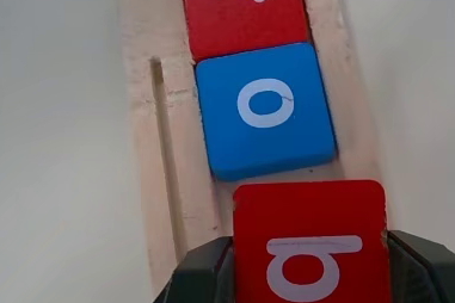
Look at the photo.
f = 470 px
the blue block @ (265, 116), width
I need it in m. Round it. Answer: It's about 0.03 m across.
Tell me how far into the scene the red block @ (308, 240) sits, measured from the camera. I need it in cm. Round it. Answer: I'd say 10 cm.
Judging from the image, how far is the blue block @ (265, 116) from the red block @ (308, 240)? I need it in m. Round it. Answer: Around 0.04 m, point to point.
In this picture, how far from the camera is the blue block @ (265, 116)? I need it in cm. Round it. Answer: 12 cm or so.
